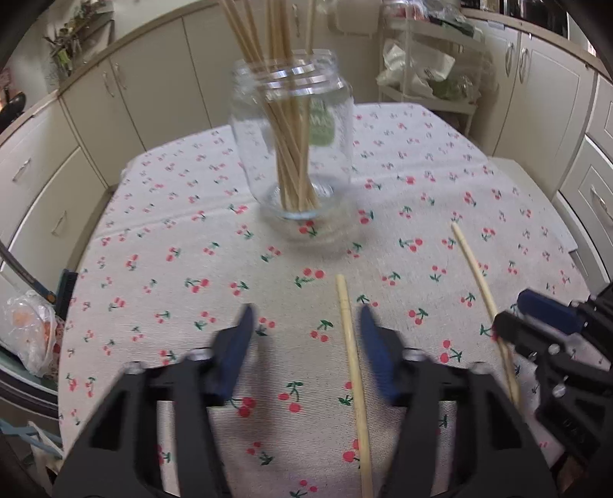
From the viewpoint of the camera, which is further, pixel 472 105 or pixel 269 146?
pixel 472 105

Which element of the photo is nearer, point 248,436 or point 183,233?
point 248,436

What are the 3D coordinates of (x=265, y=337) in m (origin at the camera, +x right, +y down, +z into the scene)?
(-0.023, 0.052, 0.130)

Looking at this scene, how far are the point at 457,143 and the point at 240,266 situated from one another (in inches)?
12.00

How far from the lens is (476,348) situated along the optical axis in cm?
10.7

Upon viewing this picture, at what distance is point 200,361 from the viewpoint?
0.07m

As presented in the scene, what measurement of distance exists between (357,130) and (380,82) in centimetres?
61.0

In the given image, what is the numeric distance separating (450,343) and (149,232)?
26.1cm

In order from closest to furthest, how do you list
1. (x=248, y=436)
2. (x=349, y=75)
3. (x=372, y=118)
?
(x=248, y=436)
(x=372, y=118)
(x=349, y=75)

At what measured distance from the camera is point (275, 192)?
0.18 m

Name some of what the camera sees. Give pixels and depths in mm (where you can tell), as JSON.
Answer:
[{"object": "plastic bag", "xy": [30, 333]}, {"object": "clear glass jar", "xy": [326, 164]}, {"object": "cherry-print tablecloth", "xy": [172, 238], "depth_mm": 186}]

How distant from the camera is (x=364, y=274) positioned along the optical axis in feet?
0.50

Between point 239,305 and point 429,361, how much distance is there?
0.11m

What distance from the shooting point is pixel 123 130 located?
2.512 feet

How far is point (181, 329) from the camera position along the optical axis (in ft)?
0.44

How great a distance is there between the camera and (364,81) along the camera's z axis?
755mm

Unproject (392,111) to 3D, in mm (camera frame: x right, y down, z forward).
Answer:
(138, -214, 306)

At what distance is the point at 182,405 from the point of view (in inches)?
1.98
